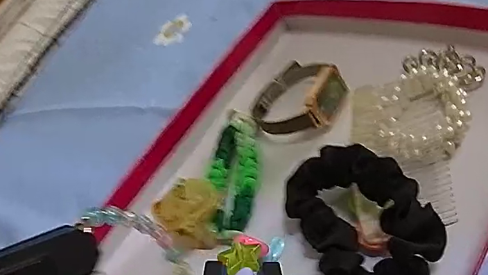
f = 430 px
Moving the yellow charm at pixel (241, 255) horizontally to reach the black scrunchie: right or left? Right
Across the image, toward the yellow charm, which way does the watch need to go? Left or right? Left
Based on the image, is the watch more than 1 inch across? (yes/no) Yes
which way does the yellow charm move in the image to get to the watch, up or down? Up
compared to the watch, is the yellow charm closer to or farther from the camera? Closer
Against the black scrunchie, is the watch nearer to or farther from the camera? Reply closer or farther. Farther
